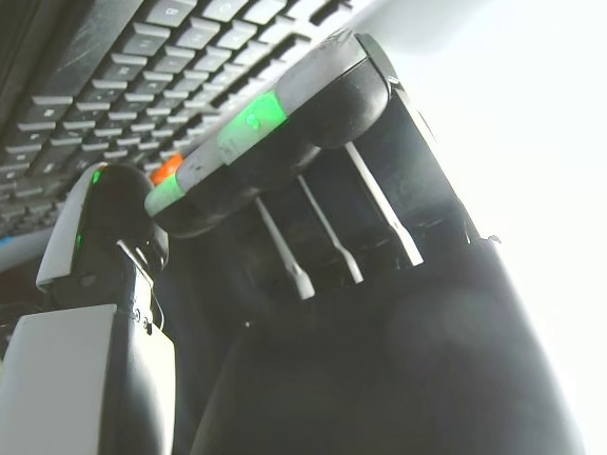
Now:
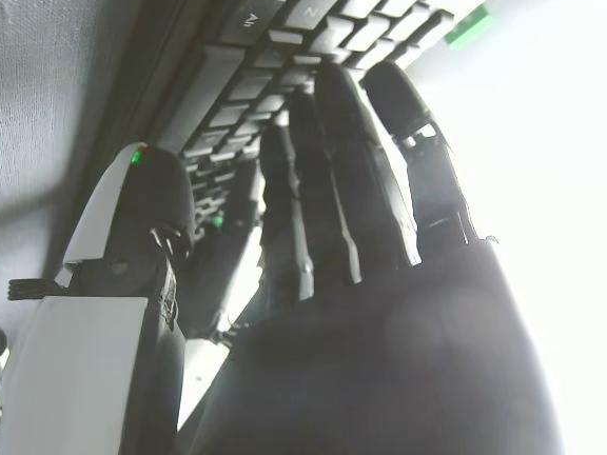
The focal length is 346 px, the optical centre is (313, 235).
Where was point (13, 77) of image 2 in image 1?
out of view
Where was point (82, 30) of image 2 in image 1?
out of view
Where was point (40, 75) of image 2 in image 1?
out of view
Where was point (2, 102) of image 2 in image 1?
out of view
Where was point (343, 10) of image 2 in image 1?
out of view
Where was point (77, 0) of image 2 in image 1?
out of view
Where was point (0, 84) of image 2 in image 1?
out of view
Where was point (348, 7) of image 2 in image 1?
out of view
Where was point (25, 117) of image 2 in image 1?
out of view
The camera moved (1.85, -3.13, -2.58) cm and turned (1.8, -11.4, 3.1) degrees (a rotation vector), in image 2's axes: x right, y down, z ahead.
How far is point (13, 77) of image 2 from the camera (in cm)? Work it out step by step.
Match in image 1: out of view, so can't triangulate
Depth by eye: about 9.5 cm
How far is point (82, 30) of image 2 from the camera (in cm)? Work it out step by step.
Match in image 1: out of view, so can't triangulate
Depth by eye: about 9.3 cm
